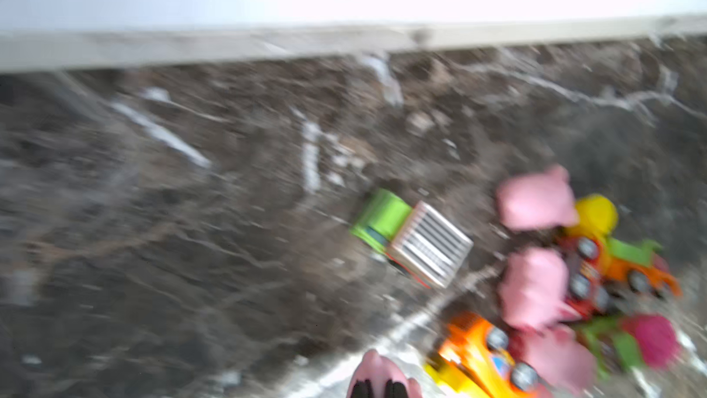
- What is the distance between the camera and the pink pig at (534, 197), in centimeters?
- It's about 16.9 cm away.
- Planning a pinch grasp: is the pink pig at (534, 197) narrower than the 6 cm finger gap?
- yep
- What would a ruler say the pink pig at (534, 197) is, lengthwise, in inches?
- About 1.7 in, I think.
